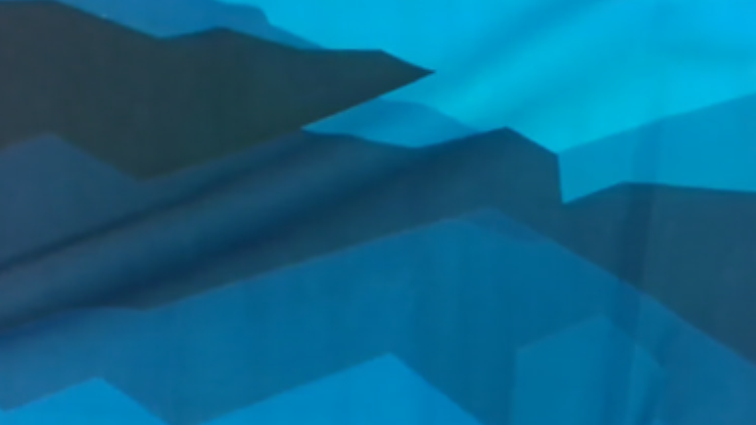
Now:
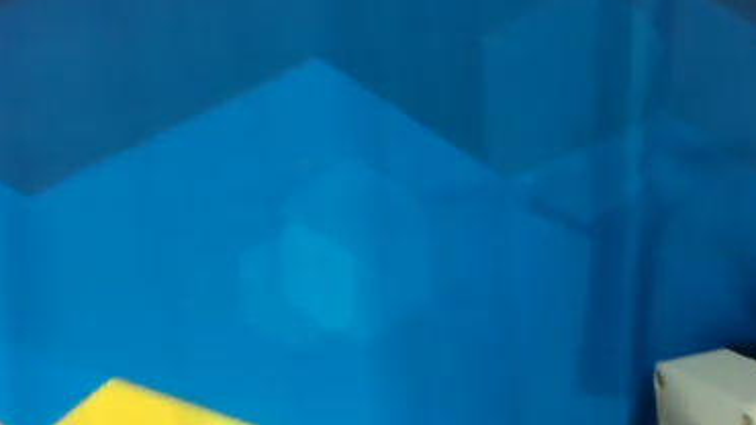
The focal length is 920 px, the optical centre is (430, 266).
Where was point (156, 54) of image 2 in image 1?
[277, 340]
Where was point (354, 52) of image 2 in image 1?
[416, 351]
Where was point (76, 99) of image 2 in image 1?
[219, 366]
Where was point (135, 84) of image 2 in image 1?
[260, 360]
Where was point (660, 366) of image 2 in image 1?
out of view
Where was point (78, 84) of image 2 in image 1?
[222, 356]
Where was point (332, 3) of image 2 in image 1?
[405, 315]
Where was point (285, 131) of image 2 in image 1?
[358, 403]
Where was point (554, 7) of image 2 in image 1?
[575, 333]
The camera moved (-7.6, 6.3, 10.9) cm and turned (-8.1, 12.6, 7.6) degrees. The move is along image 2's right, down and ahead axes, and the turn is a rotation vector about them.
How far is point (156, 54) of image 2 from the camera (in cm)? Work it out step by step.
Same point in image 1: (277, 340)
Lens distortion: small
With the camera's turn undone = (277, 340) rotated by (8.1, -12.6, -7.6) degrees = (62, 245)
Disparity in y = 245 - 54 = 191 px
Pixels from centre = 245 - 266 = -21 px
Depth = (focal length * move down - pixels from centre * move ahead) / disparity = (920 * 6.3 - (-21) * 10.9) / 191 = (5796 - (-228.9)) / 191 = 6024.9 / 191 = 31.5 cm
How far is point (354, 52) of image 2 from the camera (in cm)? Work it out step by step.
Same point in image 1: (416, 351)
Lens distortion: small
With the camera's turn undone = (416, 351) rotated by (8.1, -12.6, -7.6) degrees = (213, 236)
Disparity in y = 236 - 52 = 184 px
Pixels from centre = 236 - 266 = -30 px
Depth = (focal length * move down - pixels from centre * move ahead) / disparity = (920 * 6.3 - (-30) * 10.9) / 184 = (5796 - (-327)) / 184 = 6123 / 184 = 33.3 cm
